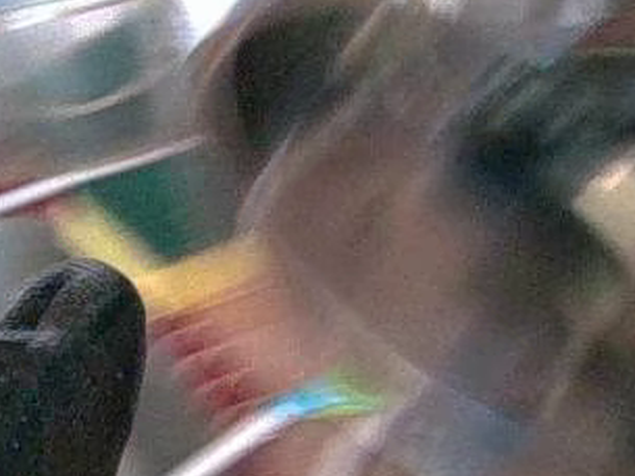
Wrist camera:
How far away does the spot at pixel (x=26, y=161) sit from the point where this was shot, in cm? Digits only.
46.4
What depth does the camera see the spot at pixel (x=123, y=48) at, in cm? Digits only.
45.5
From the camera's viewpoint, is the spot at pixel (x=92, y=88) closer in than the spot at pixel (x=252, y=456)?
Nope.
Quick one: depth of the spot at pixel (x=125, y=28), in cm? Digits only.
45.6
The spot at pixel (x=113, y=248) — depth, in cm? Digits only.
36.7
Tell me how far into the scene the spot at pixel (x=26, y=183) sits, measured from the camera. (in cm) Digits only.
47.0
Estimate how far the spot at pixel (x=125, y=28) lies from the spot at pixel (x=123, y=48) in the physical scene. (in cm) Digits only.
1.1
